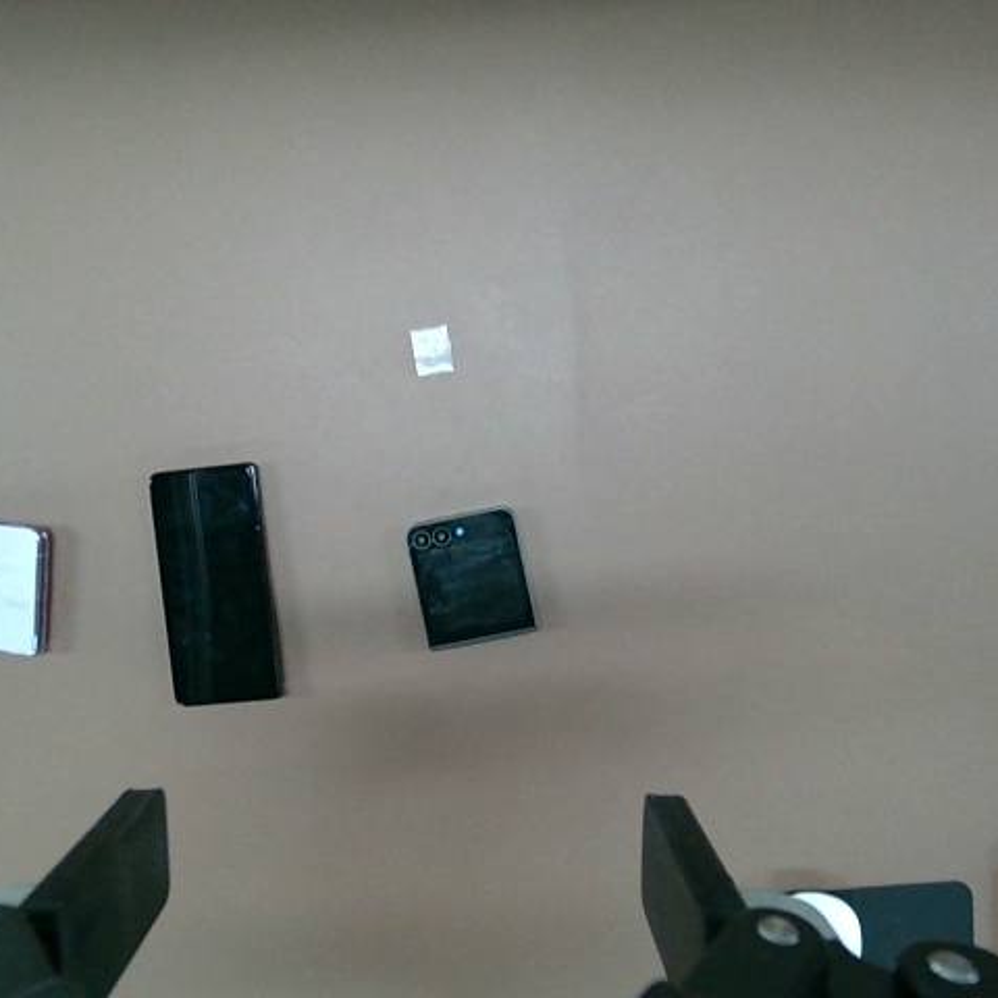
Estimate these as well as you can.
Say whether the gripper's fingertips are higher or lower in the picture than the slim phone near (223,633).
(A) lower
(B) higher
A
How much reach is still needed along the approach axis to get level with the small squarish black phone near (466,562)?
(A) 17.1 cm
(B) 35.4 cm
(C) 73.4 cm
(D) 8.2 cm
B
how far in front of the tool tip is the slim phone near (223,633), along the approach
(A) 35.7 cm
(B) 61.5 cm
A
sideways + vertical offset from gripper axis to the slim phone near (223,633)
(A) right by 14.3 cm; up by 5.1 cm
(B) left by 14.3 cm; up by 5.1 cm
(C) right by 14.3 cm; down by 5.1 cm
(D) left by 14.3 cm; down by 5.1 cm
D
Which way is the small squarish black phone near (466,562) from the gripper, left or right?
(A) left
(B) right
B
